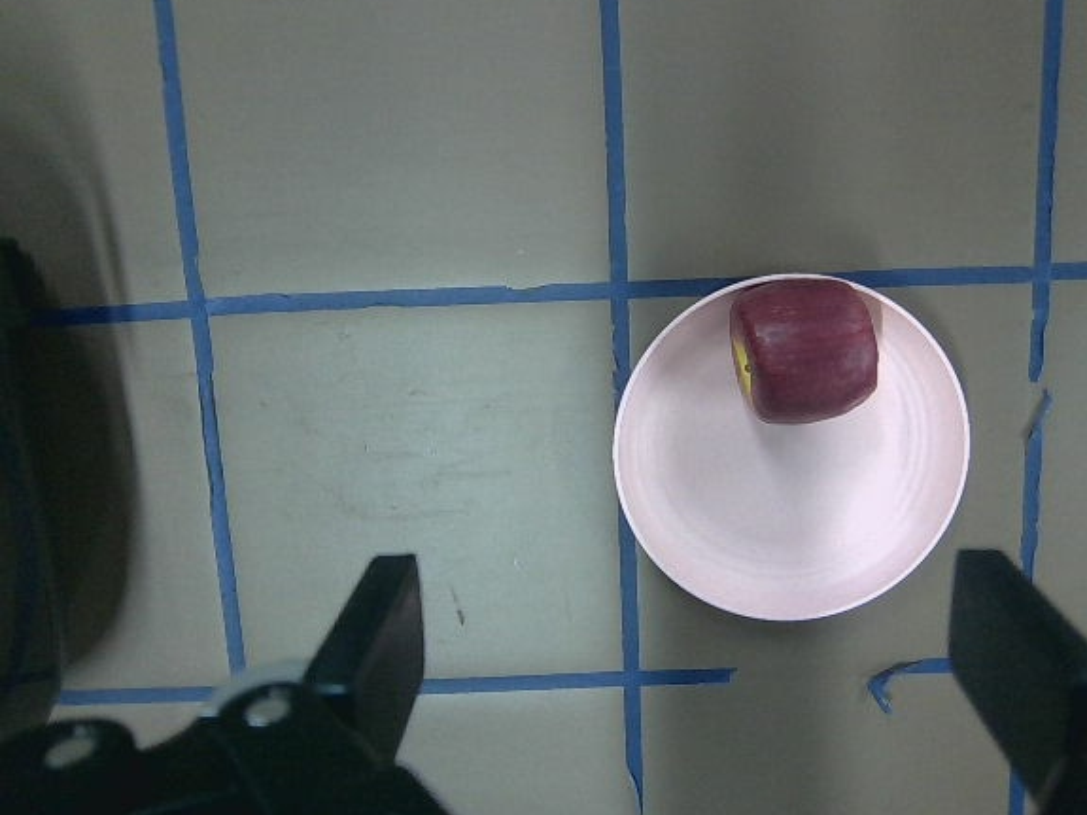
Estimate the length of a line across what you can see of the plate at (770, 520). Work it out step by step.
Real span ≈ 19.9 cm
Opposite edges: (613, 447), (968, 447)
Apparent span = 968 - 613 = 355 px
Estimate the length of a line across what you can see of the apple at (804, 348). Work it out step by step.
Real span ≈ 7.3 cm
Opposite edges: (793, 279), (817, 420)
Apparent span = √((817 - 793)² + (420 - 279)²) = 143 px
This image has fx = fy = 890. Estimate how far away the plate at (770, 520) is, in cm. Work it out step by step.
Distance from the camera = focal length · real span / apparent span = 890 · 19.9 / 355 = 49.9 cm
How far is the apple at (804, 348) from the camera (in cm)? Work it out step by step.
Distance from the camera = focal length · real span / apparent span = 890 · 7.3 / 143 = 45.4 cm
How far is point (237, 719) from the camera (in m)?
0.098
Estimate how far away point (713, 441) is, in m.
0.515
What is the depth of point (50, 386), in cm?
51.0
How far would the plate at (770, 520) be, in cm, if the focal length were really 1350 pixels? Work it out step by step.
Distance from the camera = focal length · real span / apparent span = 1350 · 19.9 / 355 = 75.7 cm
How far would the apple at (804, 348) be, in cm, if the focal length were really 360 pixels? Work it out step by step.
Distance from the camera = focal length · real span / apparent span = 360 · 7.3 / 143 = 18.4 cm
